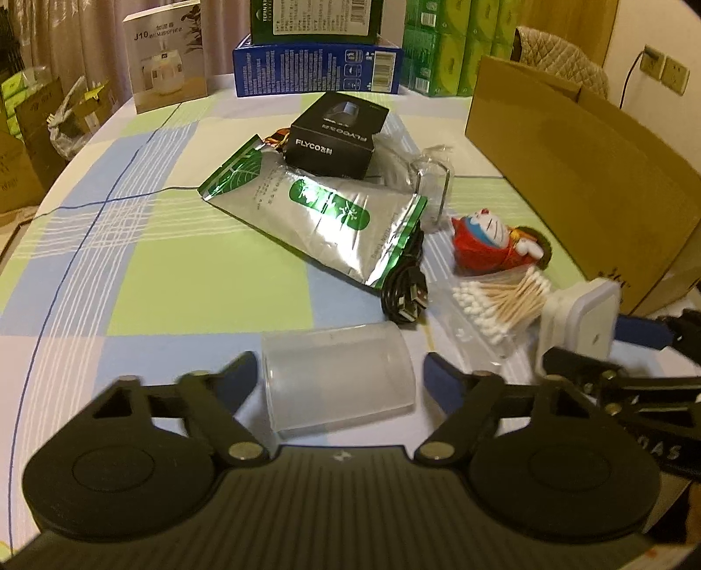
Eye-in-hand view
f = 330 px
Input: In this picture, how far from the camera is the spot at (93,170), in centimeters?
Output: About 32.2 cm.
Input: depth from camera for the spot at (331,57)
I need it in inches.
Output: About 17.4 in.
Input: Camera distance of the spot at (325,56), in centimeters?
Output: About 44.2 cm.
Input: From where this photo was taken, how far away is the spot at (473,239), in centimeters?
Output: About 21.6 cm.
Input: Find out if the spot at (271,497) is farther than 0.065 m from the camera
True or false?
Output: False.
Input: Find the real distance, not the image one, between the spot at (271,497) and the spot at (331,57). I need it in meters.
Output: About 0.560 m.
